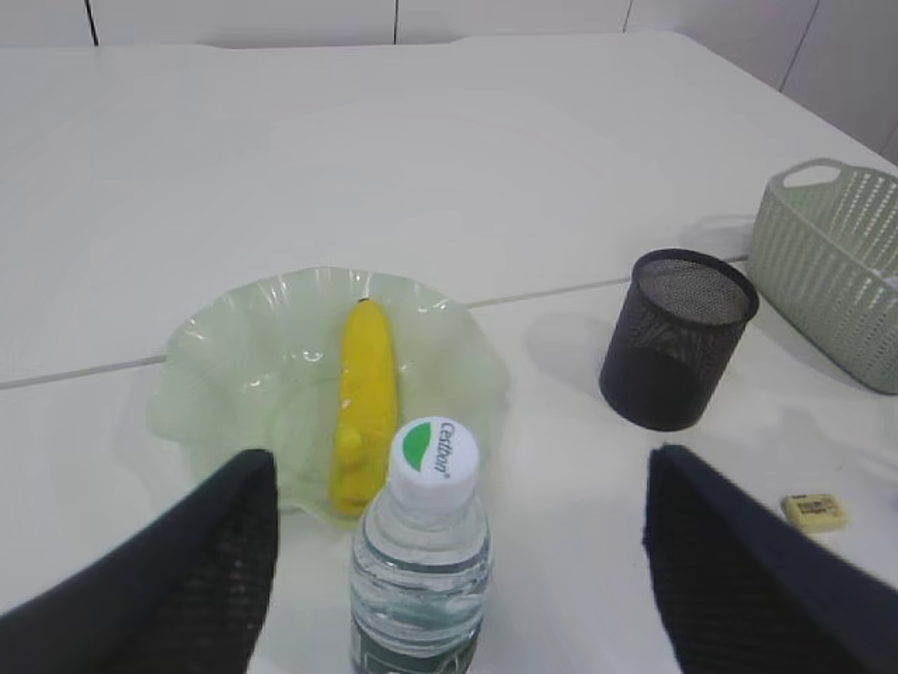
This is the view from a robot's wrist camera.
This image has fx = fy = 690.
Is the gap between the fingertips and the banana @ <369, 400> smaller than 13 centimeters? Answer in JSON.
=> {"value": false}
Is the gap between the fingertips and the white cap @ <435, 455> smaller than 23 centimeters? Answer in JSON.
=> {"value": true}
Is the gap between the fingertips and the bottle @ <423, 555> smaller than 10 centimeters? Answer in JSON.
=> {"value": false}
